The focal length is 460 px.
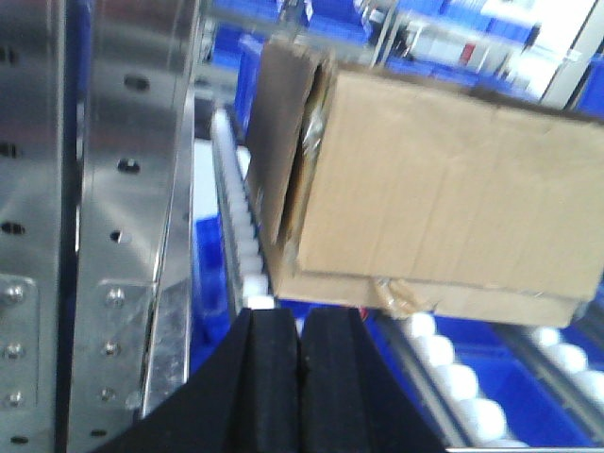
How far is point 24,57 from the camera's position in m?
0.216

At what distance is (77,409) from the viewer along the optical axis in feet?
1.083

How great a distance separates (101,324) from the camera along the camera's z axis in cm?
32.0

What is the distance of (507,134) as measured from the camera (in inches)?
15.00

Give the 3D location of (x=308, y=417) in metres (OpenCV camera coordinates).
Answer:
(0.003, 0.034, 0.075)

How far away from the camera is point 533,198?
407mm

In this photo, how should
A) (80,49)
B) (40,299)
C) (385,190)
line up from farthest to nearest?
(385,190) → (40,299) → (80,49)

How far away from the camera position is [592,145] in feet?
1.302

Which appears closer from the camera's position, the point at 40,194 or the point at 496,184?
the point at 40,194

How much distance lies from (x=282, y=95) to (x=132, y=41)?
22.4 cm

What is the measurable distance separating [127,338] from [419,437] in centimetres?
30.1

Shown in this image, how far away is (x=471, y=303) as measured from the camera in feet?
1.460

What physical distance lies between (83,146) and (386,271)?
0.873 feet

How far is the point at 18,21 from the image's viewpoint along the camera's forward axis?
20.6 cm

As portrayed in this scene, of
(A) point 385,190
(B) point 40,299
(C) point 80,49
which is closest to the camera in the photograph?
(C) point 80,49

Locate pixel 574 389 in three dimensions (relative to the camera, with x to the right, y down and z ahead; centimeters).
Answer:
(24.9, 16.1, 41.1)

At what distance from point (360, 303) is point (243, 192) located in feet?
0.517

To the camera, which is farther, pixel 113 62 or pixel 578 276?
pixel 578 276

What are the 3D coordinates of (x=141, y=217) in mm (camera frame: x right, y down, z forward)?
(-91, 7, 285)

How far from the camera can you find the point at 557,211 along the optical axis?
0.416 m

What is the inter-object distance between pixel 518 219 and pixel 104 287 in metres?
0.341

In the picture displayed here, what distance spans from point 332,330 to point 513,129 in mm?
343
